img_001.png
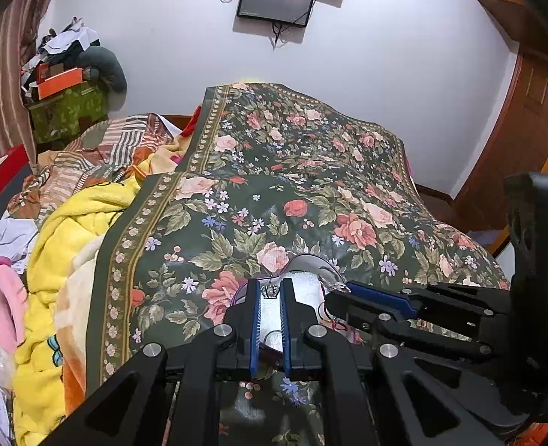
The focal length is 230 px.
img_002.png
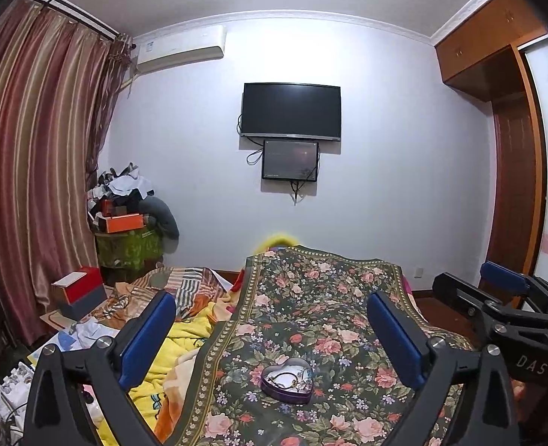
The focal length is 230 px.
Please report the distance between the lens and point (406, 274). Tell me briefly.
Roughly 177.2 cm.
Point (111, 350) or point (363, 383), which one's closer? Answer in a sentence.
Point (111, 350) is closer to the camera.
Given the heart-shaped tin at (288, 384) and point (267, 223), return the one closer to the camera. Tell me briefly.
The heart-shaped tin at (288, 384).
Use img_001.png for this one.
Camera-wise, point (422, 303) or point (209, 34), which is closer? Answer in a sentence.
Point (422, 303) is the nearer one.
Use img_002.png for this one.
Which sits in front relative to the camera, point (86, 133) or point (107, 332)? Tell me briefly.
Point (107, 332), by the look of it.
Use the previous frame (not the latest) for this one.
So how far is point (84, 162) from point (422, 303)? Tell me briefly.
About 86.8 cm, straight-line.
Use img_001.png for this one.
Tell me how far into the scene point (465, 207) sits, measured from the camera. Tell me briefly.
163.7 cm, roughly.
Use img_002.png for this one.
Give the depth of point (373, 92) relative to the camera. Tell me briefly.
153.4 cm or so.
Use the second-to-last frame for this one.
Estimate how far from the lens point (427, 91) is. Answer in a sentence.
I'd estimate 122.5 cm.
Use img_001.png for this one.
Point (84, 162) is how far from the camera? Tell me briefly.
Around 54.4 cm.
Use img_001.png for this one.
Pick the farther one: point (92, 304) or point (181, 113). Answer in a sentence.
Point (181, 113) is farther.
